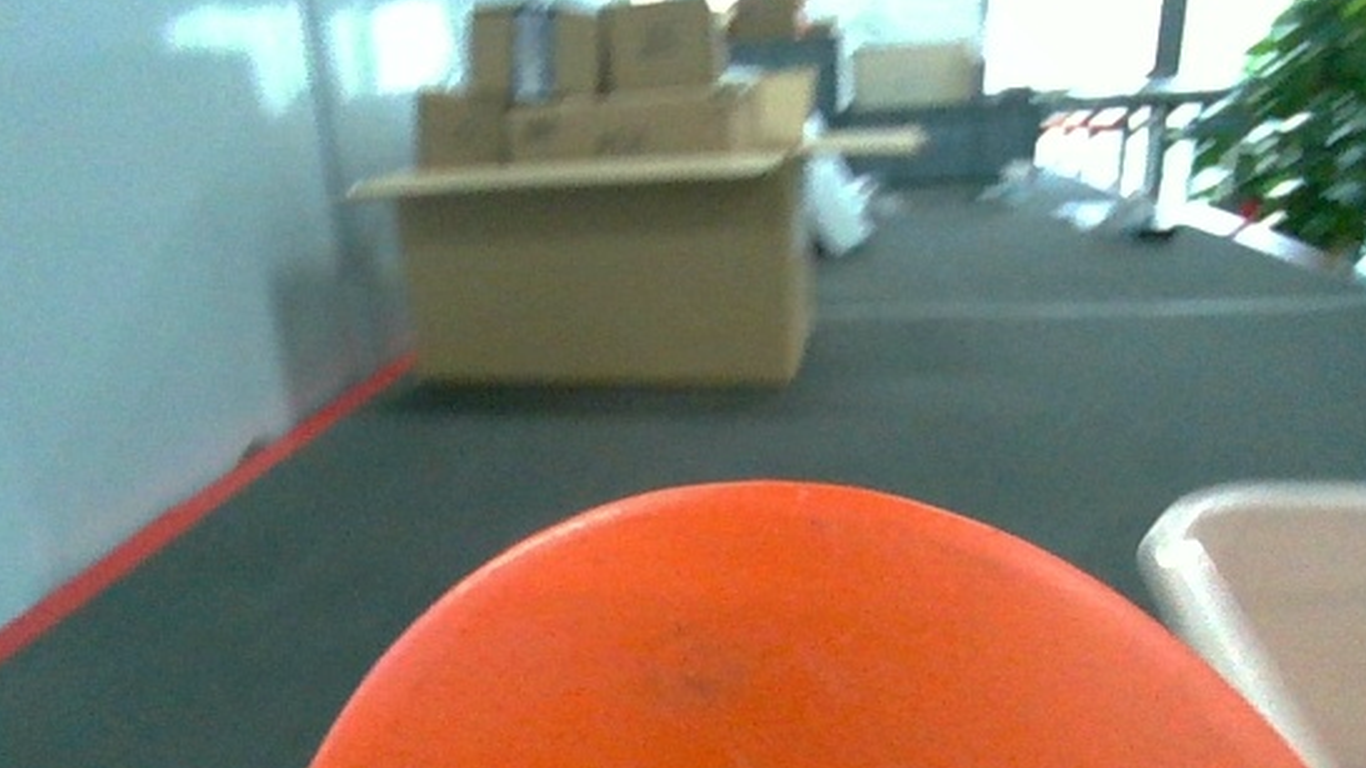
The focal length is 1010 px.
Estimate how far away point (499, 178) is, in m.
1.055
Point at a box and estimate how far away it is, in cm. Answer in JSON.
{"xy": [664, 46], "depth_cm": 105.9}
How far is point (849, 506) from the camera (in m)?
0.080
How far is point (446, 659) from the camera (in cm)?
7.4
